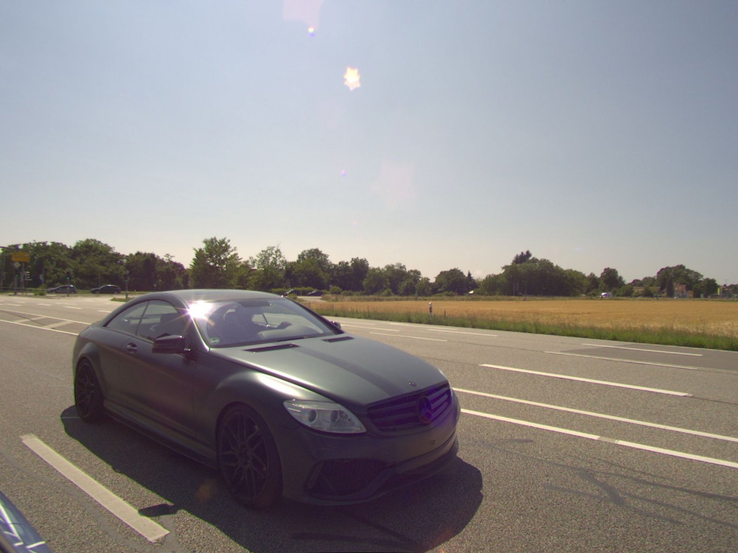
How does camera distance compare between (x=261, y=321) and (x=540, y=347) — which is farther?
(x=540, y=347)

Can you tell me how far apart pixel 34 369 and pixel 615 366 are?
10.6m

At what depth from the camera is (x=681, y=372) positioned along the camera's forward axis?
8.46 m

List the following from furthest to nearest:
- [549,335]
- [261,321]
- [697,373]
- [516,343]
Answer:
[549,335]
[516,343]
[697,373]
[261,321]

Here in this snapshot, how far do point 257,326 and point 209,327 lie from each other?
0.83 meters

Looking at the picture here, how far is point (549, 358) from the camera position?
32.3 feet

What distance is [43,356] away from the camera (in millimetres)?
9467

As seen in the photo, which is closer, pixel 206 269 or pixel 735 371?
pixel 735 371

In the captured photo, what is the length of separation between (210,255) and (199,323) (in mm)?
48582

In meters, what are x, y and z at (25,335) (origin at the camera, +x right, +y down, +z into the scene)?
(-10.16, 1.71, 13.48)

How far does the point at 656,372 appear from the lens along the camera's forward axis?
8.32 metres

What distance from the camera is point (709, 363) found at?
10.1 metres

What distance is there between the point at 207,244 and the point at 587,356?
48901mm

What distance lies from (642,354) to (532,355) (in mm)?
3480

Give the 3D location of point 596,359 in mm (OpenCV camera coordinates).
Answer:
(4935, 1746, 10055)

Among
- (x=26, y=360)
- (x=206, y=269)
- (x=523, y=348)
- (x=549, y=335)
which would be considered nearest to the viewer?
(x=26, y=360)

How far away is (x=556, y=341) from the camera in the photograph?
50.1ft

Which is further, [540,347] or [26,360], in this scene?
[540,347]

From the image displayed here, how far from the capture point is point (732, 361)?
10755mm

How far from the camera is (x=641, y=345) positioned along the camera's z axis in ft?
48.2

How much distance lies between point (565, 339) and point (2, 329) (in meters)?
19.4

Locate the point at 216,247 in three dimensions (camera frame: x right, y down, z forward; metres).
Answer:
(-17.32, -3.17, 51.81)

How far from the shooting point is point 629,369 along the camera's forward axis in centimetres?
869
